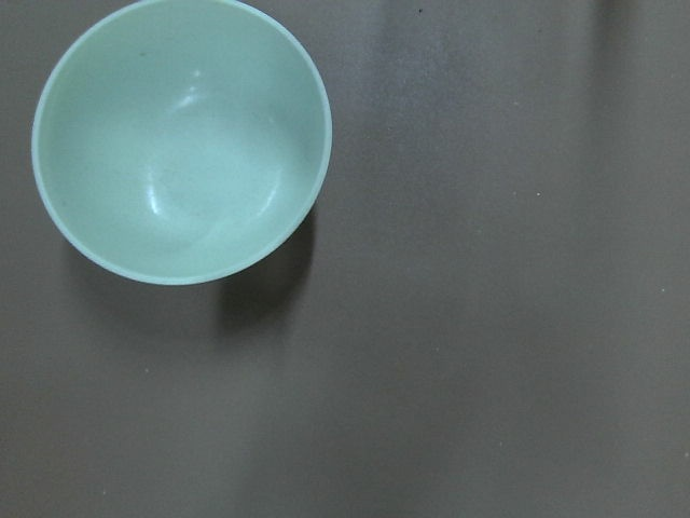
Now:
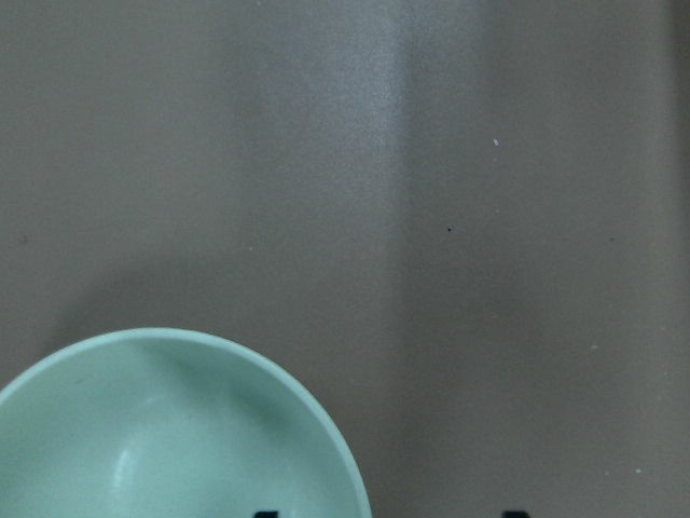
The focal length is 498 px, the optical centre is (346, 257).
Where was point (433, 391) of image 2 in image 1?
[393, 121]
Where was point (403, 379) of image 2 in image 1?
[372, 111]
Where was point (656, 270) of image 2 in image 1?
[570, 54]
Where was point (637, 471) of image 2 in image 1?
[538, 192]
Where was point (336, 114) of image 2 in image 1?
out of view
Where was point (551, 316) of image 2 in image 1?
[487, 78]
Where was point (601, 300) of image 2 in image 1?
[526, 71]
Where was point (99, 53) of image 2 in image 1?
out of view
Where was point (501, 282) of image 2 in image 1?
[454, 51]
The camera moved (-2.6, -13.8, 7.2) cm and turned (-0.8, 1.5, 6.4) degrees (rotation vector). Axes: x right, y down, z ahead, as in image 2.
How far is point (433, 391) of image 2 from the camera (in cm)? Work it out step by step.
In image 1: (393, 121)
Lens distortion: small
Corrected for the turn = (393, 121) rotated by (0.8, -1.5, -6.4) degrees = (364, 110)
Disparity in y = 110 - 391 = -281 px
Pixels from centre = 110 - 257 = -147 px
Depth = (focal length * move down - pixels from centre * move ahead) / disparity = (498 * (-13.8) - (-147) * 7.2) / (-281) = (-6872.4 - (-1058.4)) / (-281) = -5814 / (-281) = 20.7 cm
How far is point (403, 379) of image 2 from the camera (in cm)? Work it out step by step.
In image 1: (372, 111)
Lens distortion: small
Corrected for the turn = (372, 111) rotated by (0.8, -1.5, -6.4) degrees = (342, 102)
Disparity in y = 102 - 379 = -277 px
Pixels from centre = 102 - 257 = -155 px
Depth = (focal length * move down - pixels from centre * move ahead) / disparity = (498 * (-13.8) - (-155) * 7.2) / (-277) = (-6872.4 - (-1116)) / (-277) = -5756.4 / (-277) = 20.8 cm
